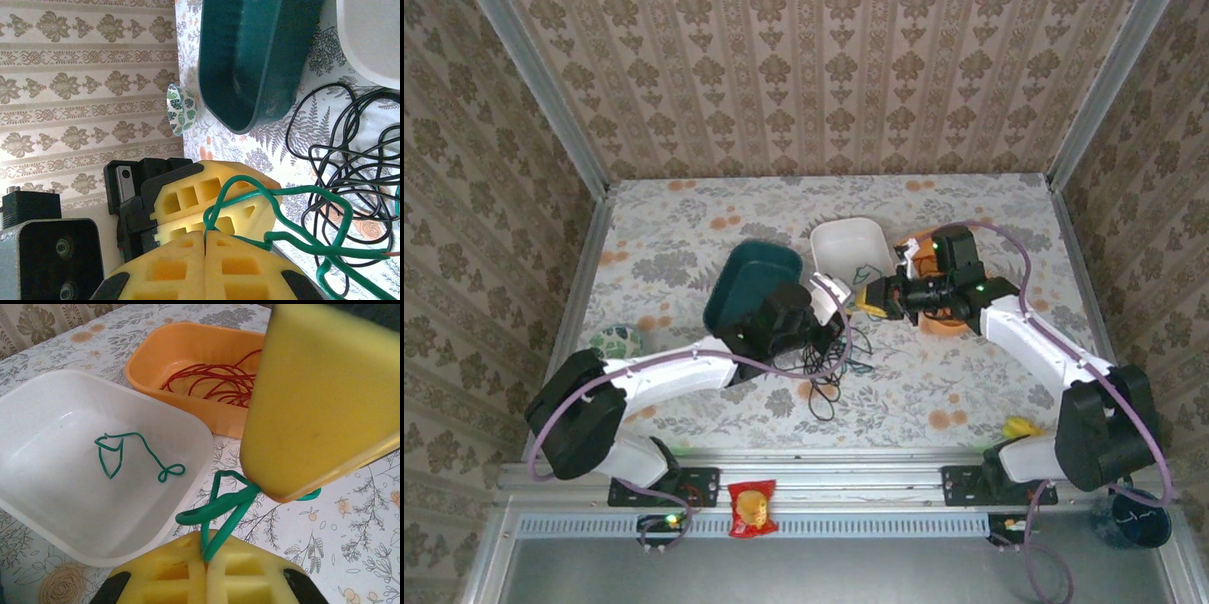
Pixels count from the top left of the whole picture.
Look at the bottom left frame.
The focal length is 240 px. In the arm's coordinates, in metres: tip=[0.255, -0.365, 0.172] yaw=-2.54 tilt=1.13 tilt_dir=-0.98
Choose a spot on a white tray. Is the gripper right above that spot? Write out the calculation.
White tray: at (56, 454)
Going straight down, the gripper lands at: (206, 543)
Gap right in the picture: about -0.182 m
Gap up in the picture: about 0.156 m
Picture right, in the arm's axes = (cos(yaw), sin(yaw)) = (cos(-2.54), sin(-2.54)) = (-0.824, -0.566)
Picture up, in the arm's axes = (-sin(yaw), cos(yaw)) = (0.566, -0.824)
Move = gap right * picture right + gap up * picture up = -0.182 * (-0.824, -0.566) + 0.156 * (0.566, -0.824) = (0.238, -0.026) m
Target = tip + move = (0.255, -0.365) + (0.238, -0.026) = (0.493, -0.391) m
Length of the move = sqrt(0.238^2 + (-0.026)^2) = 0.239 m
Lined up (within 0.02 m)? 0.239 >= 0.02, so no
